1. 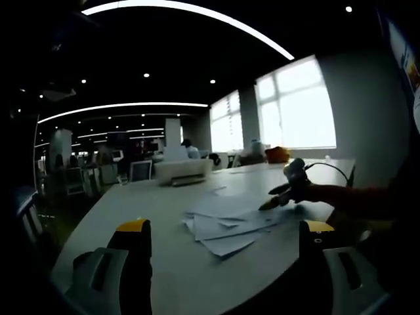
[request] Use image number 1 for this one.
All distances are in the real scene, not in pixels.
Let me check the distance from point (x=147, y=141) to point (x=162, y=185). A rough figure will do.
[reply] They're about 17 feet apart.
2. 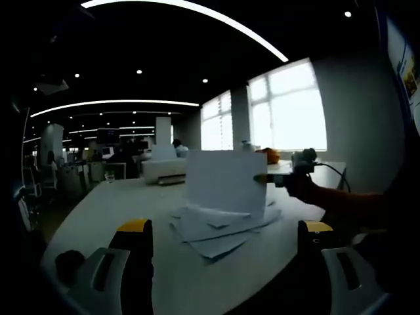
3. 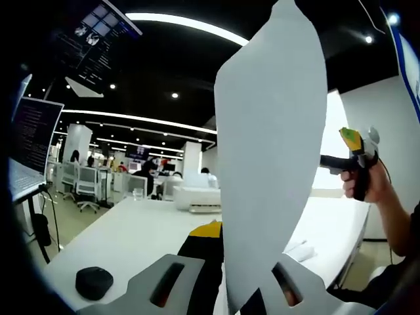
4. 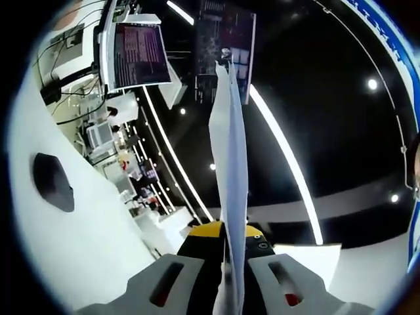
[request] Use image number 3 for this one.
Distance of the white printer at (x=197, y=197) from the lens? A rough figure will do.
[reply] 3 feet.
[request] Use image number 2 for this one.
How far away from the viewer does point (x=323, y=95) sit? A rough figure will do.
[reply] About 6 feet.
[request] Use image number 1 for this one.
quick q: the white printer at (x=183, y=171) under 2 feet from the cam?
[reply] no
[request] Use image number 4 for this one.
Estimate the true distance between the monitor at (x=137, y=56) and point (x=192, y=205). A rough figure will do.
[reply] About 18 feet.
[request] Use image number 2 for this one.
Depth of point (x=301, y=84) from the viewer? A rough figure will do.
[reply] Roughly 7 feet.
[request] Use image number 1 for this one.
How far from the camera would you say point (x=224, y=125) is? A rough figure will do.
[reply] The depth is 15 feet.
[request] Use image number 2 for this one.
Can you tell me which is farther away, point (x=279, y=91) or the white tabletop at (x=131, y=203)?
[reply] I'd go with point (x=279, y=91).
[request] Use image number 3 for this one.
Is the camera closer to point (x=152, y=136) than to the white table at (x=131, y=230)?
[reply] no
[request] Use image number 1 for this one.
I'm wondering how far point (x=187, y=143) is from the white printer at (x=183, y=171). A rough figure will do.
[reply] Best guess: 8 feet.
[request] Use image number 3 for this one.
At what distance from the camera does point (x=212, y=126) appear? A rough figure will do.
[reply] Roughly 16 feet.
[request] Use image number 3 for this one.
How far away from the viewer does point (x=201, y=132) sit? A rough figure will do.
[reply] Somewhere near 19 feet.
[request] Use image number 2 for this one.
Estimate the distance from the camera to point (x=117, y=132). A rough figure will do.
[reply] Its depth is about 8 feet.
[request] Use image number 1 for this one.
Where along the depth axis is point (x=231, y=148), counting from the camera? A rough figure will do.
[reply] It's about 14 feet away.
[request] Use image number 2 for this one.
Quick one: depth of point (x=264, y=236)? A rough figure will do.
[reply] It's about 1 foot away.
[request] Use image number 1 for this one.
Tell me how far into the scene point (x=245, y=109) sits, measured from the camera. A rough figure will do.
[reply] Around 11 feet.
